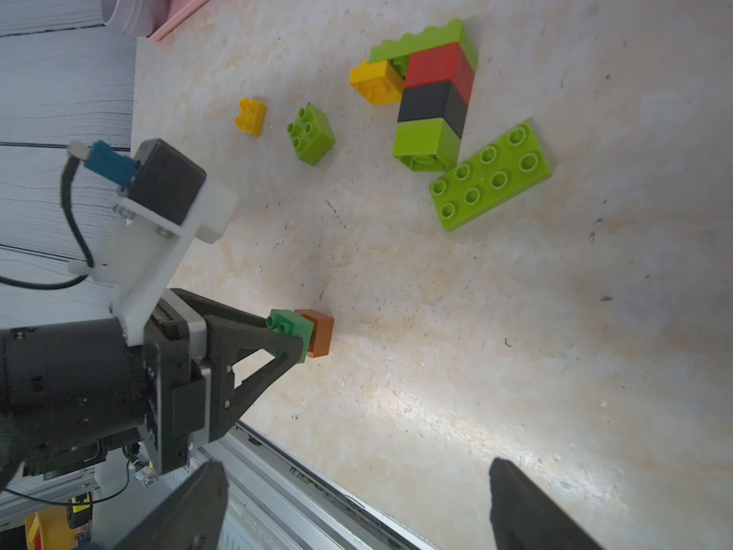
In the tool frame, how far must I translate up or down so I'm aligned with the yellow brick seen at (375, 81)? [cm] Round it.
Shift 11 cm up.
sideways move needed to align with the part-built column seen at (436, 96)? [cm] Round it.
4 cm to the right, more or less.
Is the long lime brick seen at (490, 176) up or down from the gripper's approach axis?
It's up in the gripper's frame.
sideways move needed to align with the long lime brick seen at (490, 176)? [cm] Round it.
7 cm to the right, more or less.
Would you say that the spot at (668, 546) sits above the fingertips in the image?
Nope.
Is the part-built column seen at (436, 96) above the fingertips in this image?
Yep.
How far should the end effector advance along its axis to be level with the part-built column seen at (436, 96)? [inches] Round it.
6 in more.
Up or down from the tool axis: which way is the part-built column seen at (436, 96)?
It's up in the gripper's frame.
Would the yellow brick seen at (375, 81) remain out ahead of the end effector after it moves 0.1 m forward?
yep
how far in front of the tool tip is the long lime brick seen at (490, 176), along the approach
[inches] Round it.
Something like 5 in.
